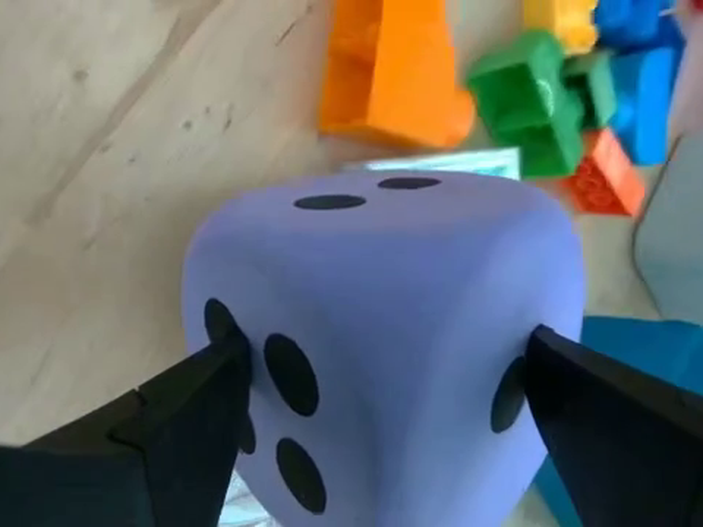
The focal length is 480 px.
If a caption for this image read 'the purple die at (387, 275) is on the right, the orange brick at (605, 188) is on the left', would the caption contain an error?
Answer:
yes
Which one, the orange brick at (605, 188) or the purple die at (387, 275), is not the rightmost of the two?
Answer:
the purple die
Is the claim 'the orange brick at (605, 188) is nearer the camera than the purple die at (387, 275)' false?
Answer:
yes
